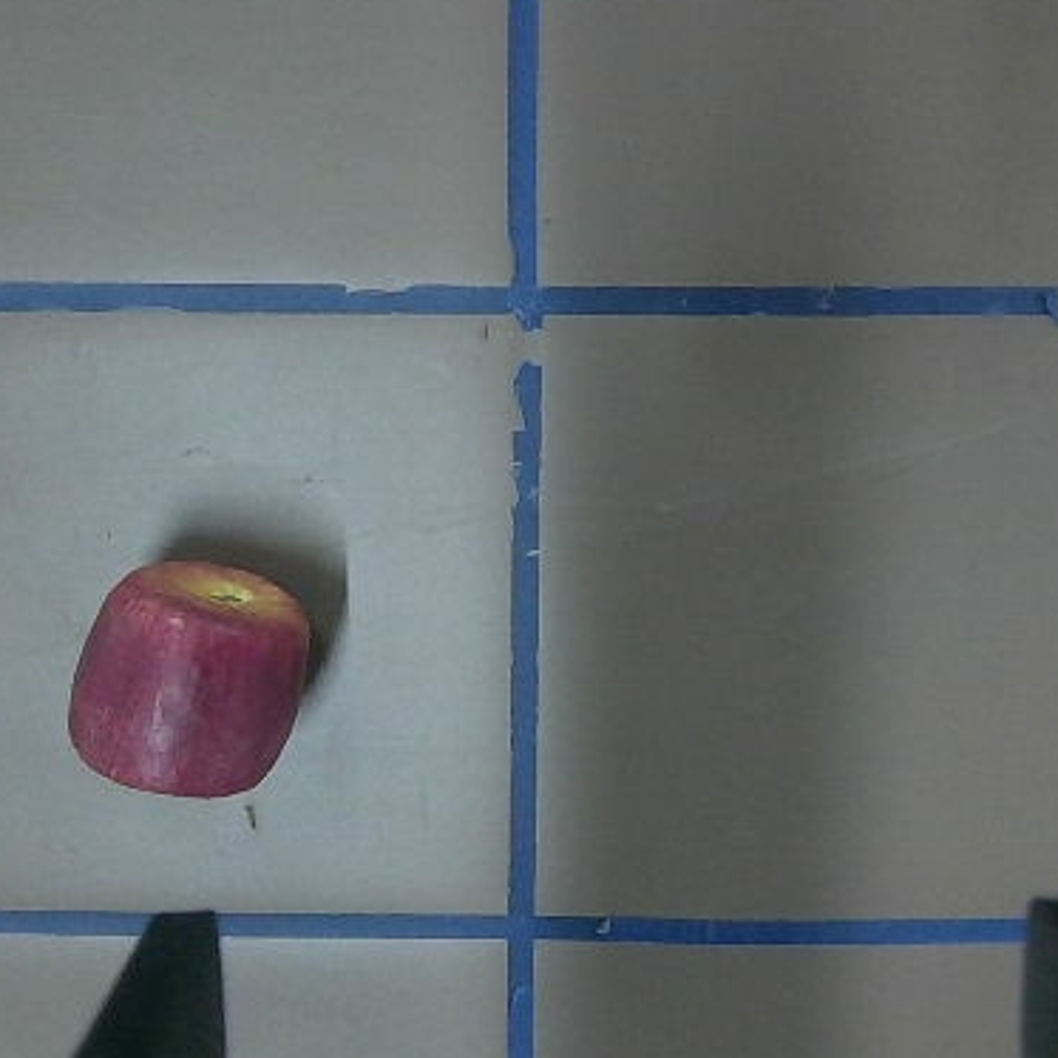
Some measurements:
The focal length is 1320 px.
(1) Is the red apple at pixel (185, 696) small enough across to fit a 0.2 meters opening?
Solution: yes
